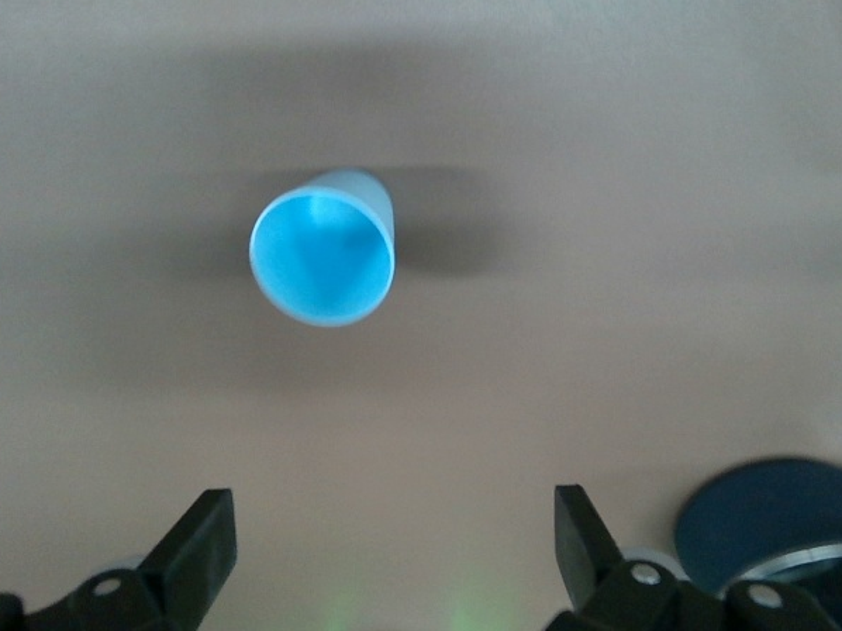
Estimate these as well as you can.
depth of the sky-blue cup (cm): 36.6
lateral and vertical fingertip move to the sky-blue cup (cm; count right and up as positive): (-6.2, 6.5)
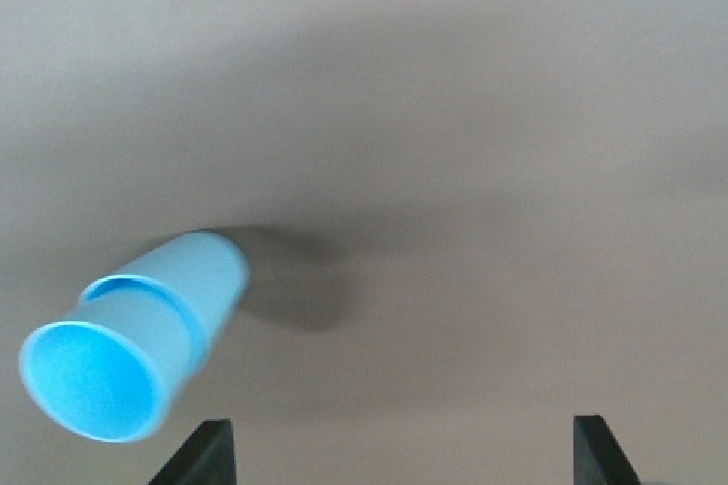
depth of the sky-blue cup (cm): 29.3
